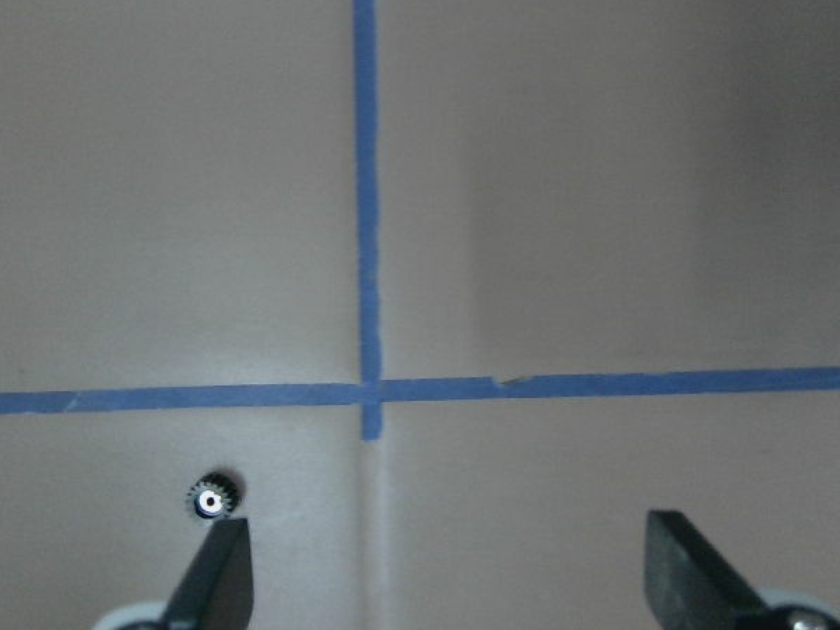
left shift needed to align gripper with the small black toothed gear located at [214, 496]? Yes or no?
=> yes
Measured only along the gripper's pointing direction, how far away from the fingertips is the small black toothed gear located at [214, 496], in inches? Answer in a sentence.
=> In the gripper's forward direction, the gap from the tips to the small black toothed gear located at [214, 496] measures 5.3 in.
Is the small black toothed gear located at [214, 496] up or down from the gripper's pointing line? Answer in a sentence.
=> To aim directly at the small black toothed gear located at [214, 496], the end effector must shift, in its own frame, down.
